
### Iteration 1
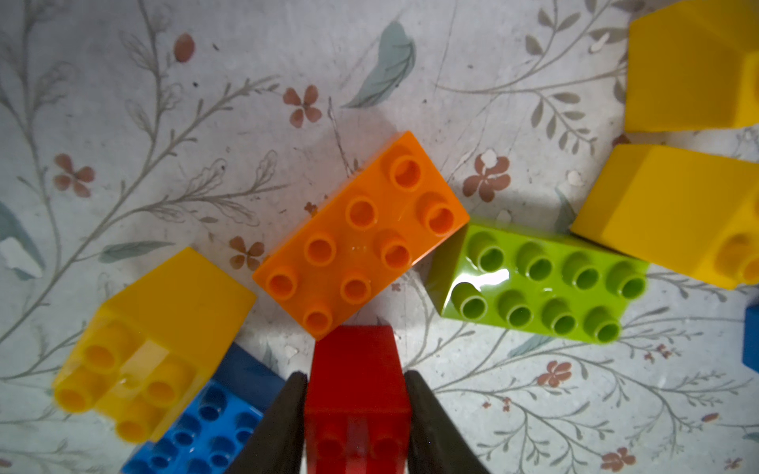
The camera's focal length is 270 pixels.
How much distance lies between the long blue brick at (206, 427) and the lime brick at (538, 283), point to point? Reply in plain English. Going straight from the long blue brick at (206, 427) to the lime brick at (538, 283) covers 0.129 m.

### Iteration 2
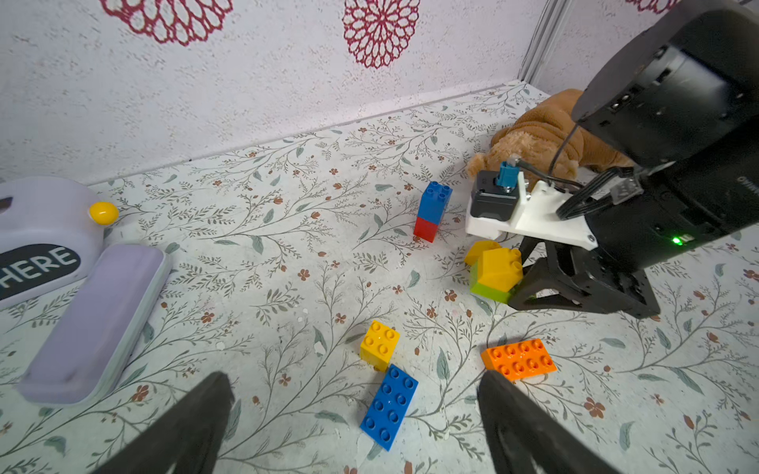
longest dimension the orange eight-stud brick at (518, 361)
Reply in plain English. The maximum extent of the orange eight-stud brick at (518, 361) is roughly 0.069 m.
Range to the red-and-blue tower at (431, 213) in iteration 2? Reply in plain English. The red-and-blue tower at (431, 213) in iteration 2 sits 0.359 m from the camera.
